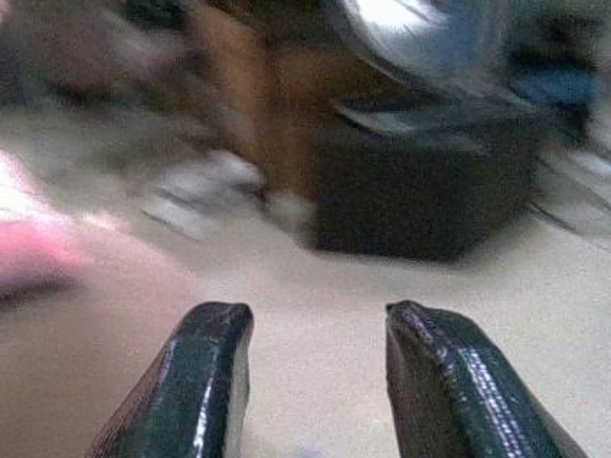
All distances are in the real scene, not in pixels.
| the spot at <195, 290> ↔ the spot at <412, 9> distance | 865 millimetres |
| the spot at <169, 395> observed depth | 66 millimetres |
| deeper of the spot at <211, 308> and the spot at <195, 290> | the spot at <195, 290> |
